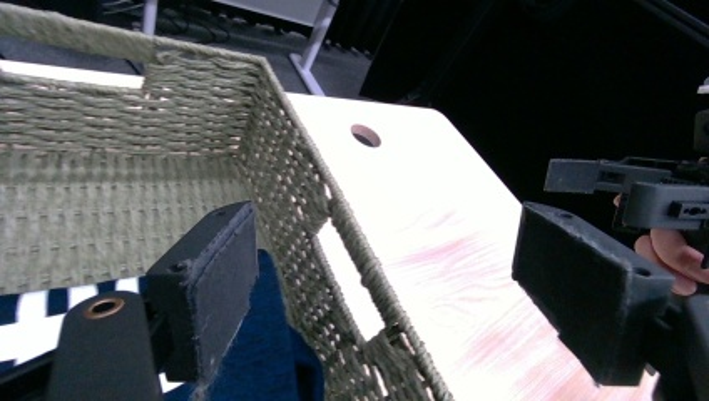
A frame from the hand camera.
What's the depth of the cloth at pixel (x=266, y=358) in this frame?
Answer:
8.7in
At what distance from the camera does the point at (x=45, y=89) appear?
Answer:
9.8in
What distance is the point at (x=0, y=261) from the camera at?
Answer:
8.8in
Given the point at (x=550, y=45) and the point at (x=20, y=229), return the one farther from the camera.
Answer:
The point at (x=550, y=45)
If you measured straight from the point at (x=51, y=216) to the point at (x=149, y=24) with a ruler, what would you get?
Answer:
60.5in
